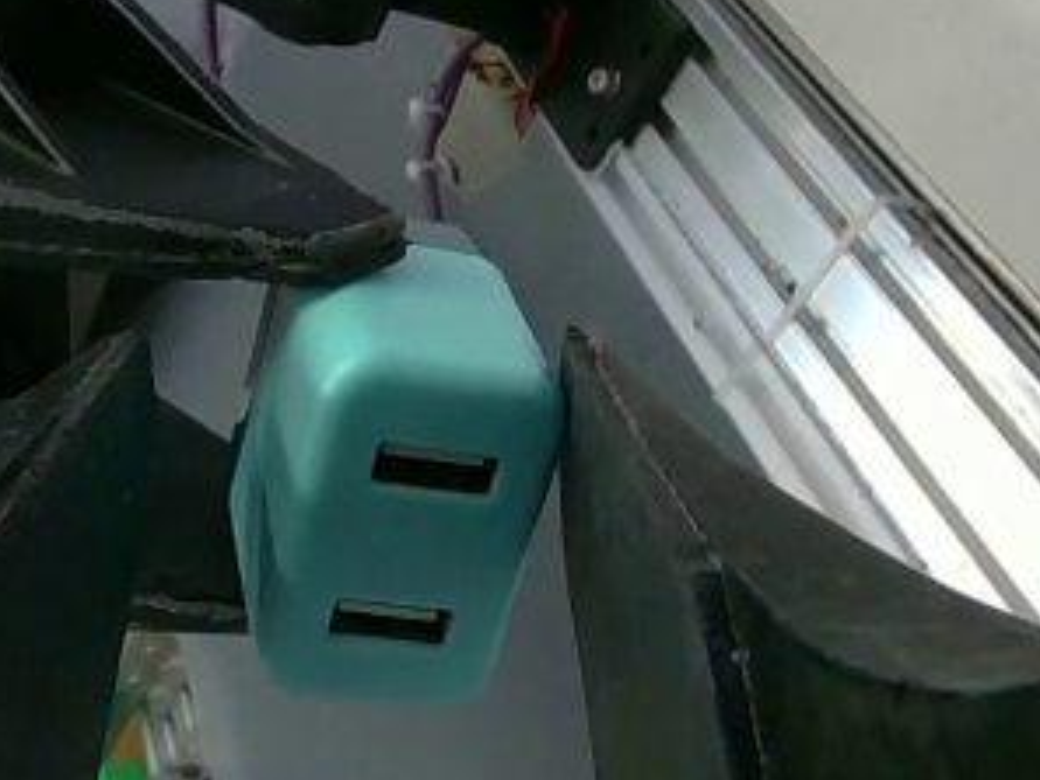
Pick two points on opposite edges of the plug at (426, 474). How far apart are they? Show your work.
Real span: about 3.3 cm
Edge pixels: (248, 426), (542, 506)
Span in pixels = sqrt((542 - 248)^2 + (506 - 426)^2) = 305 px
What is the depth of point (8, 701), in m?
0.098
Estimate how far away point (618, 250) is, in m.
0.521
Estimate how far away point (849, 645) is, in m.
0.067
